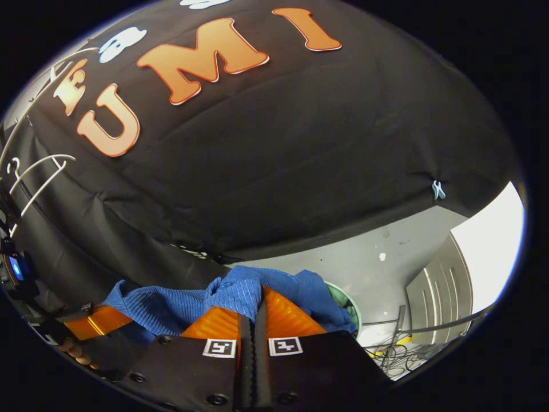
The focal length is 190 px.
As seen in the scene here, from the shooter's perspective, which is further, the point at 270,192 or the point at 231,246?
the point at 231,246

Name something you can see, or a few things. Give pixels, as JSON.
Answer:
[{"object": "blue garment", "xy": [235, 293]}, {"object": "ribbed metal cabinet", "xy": [438, 292]}, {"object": "white hanger", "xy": [41, 171]}]

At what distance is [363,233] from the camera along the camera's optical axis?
101.0cm

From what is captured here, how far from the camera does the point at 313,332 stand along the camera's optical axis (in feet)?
0.271

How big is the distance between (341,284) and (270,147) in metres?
0.810

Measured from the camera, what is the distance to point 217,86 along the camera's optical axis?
450mm

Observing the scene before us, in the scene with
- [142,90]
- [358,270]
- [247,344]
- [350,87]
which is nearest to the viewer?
[247,344]

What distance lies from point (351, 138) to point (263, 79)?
1.370 feet

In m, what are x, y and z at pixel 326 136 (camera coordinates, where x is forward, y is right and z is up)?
(0.640, 0.206, 0.299)

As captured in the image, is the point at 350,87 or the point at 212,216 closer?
the point at 350,87

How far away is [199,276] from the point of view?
983mm

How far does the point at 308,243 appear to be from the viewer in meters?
1.064

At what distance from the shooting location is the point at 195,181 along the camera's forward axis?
697mm

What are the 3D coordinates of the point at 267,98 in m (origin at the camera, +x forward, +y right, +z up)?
(0.512, -0.010, 0.406)

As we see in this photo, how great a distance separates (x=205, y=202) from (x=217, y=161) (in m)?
0.244

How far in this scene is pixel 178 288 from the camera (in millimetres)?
869

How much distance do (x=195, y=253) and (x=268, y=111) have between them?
0.977 metres

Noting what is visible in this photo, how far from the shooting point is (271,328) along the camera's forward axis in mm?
88
